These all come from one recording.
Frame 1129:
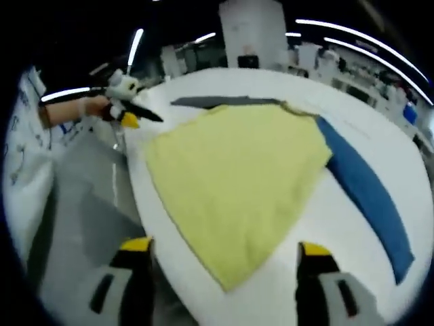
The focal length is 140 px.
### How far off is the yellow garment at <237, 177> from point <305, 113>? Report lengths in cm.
Straight-line distance, point <305, 113> to the yellow garment at <237, 177>: 30.0 cm.

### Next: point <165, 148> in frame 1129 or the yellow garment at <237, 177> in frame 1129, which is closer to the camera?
Of point <165, 148> in frame 1129 and the yellow garment at <237, 177> in frame 1129, the camera is closer to the yellow garment at <237, 177> in frame 1129.

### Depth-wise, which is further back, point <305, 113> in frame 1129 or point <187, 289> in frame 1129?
Seen from the camera, of point <305, 113> in frame 1129 and point <187, 289> in frame 1129 the further one is point <305, 113> in frame 1129.

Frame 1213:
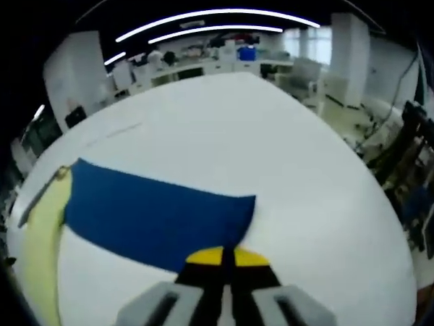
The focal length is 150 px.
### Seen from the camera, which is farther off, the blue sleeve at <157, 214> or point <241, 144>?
Of the pair the blue sleeve at <157, 214> and point <241, 144>, the one farther out is point <241, 144>.

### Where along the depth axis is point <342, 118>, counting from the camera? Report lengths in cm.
Point <342, 118> lies at roughly 212.9 cm from the camera.

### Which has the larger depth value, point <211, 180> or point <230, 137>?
In terms of distance to the camera, between point <211, 180> and point <230, 137> the larger belongs to point <230, 137>.

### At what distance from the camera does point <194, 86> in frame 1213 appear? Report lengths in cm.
The camera is separated from point <194, 86> in frame 1213 by 60.6 cm.

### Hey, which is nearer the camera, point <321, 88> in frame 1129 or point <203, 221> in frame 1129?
Between point <321, 88> in frame 1129 and point <203, 221> in frame 1129, the lens is nearest to point <203, 221> in frame 1129.

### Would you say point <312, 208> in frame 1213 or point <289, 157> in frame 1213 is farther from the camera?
Between point <312, 208> in frame 1213 and point <289, 157> in frame 1213, the one lying at greater depth is point <289, 157> in frame 1213.

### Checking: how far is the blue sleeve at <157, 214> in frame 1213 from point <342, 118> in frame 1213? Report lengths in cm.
The segment joining the blue sleeve at <157, 214> in frame 1213 and point <342, 118> in frame 1213 has a length of 333.5 cm.

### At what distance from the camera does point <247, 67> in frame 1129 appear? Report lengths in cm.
Point <247, 67> in frame 1129 has a depth from the camera of 206.8 cm.

